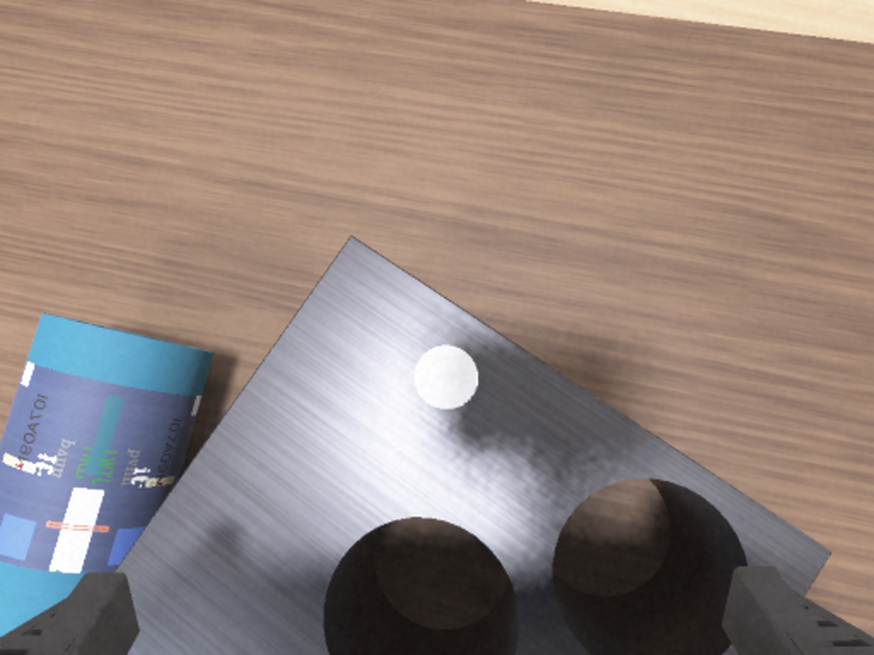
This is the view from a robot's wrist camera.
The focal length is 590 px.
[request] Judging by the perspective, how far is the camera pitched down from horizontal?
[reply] 80°
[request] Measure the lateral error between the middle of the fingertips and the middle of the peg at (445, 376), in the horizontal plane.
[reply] 4 centimetres
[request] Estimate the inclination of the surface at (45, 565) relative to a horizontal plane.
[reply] 24°
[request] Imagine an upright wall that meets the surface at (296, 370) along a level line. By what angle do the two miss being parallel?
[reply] 90°
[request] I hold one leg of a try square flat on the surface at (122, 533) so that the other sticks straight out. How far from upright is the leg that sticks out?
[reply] 62°
